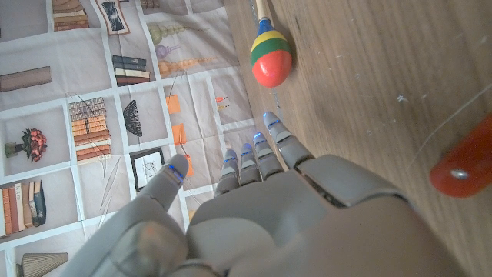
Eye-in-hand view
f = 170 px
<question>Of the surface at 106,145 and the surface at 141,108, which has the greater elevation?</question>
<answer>the surface at 106,145</answer>
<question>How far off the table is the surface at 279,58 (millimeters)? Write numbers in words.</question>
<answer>twenty-seven millimetres</answer>
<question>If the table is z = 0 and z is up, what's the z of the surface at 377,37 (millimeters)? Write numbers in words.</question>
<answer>zero millimetres</answer>
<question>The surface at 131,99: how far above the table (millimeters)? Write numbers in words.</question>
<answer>three hundred sixty-eight millimetres</answer>
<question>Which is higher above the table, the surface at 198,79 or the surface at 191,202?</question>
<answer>the surface at 191,202</answer>
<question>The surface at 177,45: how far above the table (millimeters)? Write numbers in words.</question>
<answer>one hundred eighty-eight millimetres</answer>
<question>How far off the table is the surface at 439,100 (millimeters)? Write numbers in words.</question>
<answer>zero millimetres</answer>
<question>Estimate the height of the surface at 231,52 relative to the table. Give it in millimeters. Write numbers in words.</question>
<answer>seventeen millimetres</answer>
